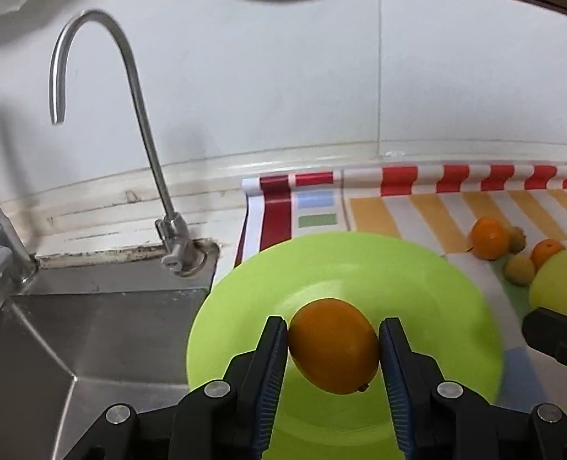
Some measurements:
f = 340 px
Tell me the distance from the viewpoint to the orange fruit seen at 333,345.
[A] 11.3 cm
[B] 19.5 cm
[A] 11.3 cm
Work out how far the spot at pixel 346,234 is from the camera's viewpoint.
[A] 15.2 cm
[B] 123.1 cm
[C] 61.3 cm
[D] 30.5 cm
[D] 30.5 cm
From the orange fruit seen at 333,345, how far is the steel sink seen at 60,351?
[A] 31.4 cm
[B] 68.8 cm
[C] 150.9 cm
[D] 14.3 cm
[A] 31.4 cm
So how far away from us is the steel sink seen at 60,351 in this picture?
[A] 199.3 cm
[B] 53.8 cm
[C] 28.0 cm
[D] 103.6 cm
[C] 28.0 cm
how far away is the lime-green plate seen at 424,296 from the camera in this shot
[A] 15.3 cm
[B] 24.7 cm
[B] 24.7 cm
